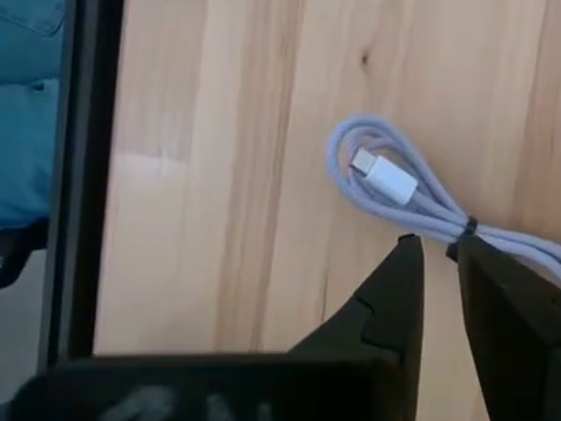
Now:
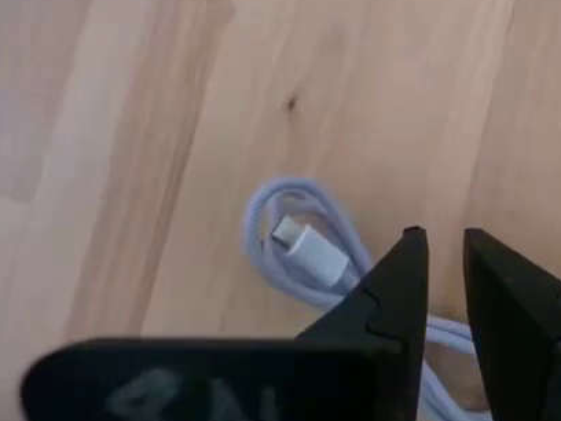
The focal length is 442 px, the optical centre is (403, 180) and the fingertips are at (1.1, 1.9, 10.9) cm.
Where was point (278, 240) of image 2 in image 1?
[357, 168]
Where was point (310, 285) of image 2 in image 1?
[387, 204]
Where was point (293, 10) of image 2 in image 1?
out of view
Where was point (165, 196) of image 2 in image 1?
[277, 147]
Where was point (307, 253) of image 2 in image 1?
[380, 179]
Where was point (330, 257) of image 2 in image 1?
[401, 181]
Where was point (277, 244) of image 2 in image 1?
[356, 172]
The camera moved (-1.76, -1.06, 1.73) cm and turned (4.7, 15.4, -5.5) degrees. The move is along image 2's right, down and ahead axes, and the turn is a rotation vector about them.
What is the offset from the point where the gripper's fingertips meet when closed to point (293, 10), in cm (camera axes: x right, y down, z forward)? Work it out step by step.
Match in image 1: out of view, so can't triangulate
Estimated depth ≈ 13.6 cm
Right of the camera = (x − centre x) × depth ÷ focal length = (293 − 403) × 13.6 ÷ 442 = -3.4 cm
Down from the camera = (y − centre y) × depth ÷ focal length = (10 − 180) × 13.6 ÷ 442 = -5.2 cm
From the fingertips = (right, down, depth) − fingertips = (-3.4, -5.2, 13.6) − (1.1, 1.9, 10.9) = (-4.5, -7.1, 2.7) cm
Between the fingers? no
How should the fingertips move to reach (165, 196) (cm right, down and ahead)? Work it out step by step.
Match in image 1: (277, 147)
Lens distortion: small
Corrected for the turn = (277, 147) rotated by (-4.7, -15.4, 5.5) degrees = (138, 162)
Disparity in y = 162 − 196 = -34 px
Pixels from centre = 162 − 180 = -18 px
Depth = (focal length × move down − pixels from centre × move ahead) ÷ disparity = (442 × (-1.06) − (-18) × 1.73) ÷ (-34) = (-468.52 − (-31.14)) ÷ (-34) = -437.38 ÷ (-34) = 12.9 cm
Right of the camera = (x − centre x) × depth ÷ focal length = (165 − 403) × 12.9 ÷ 442 = -6.9 cm
Down from the camera = (y − centre y) × depth ÷ focal length = (196 − 180) × 12.9 ÷ 442 = 0.5 cm
From the fingertips = (right, down, depth) − fingertips = (-6.9, 0.5, 12.9) − (1.1, 1.9, 10.9) = (-8.0, -1.4, 2.0) cm
Between the fingers? no
